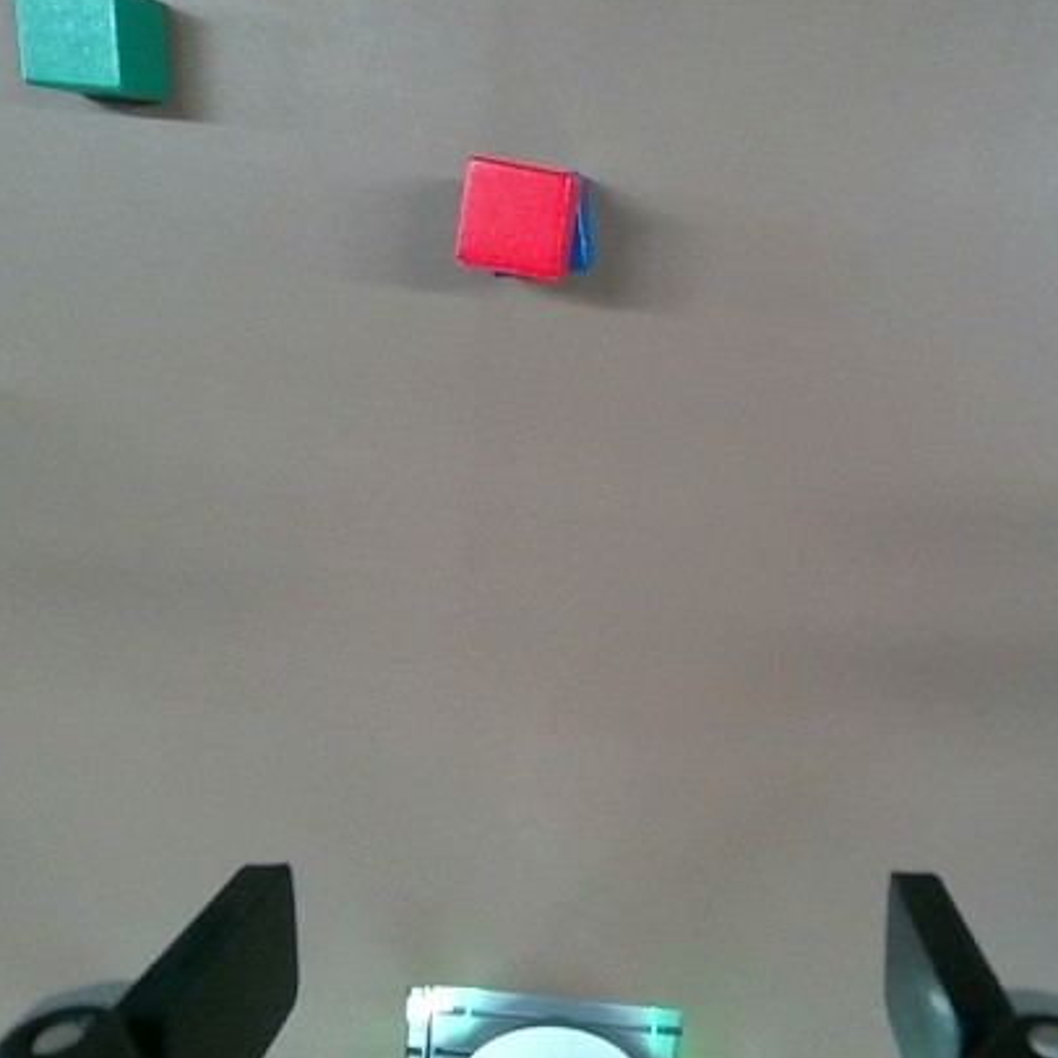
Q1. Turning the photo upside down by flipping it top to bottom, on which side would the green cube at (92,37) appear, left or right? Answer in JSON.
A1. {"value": "left"}

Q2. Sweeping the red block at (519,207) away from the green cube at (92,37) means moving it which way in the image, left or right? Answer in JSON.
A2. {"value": "right"}

